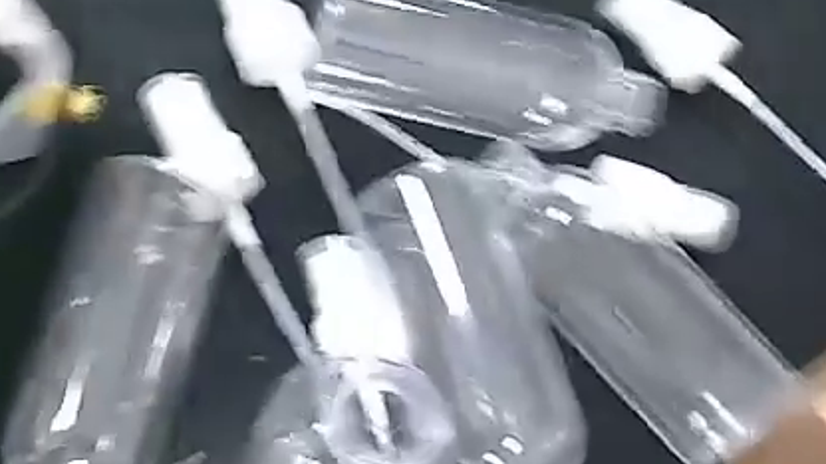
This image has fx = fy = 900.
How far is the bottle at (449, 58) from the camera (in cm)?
30.6
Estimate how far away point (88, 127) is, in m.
0.282
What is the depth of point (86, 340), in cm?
23.7
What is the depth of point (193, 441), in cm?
26.1
